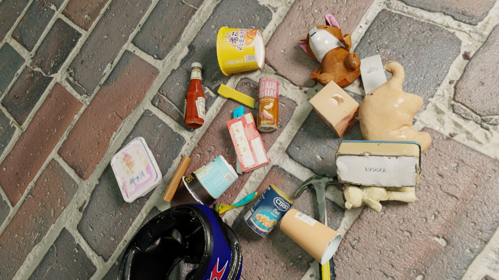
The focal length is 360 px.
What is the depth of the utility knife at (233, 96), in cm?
104.8
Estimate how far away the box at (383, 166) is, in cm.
76.3
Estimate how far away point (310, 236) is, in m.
0.758
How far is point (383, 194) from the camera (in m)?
0.762
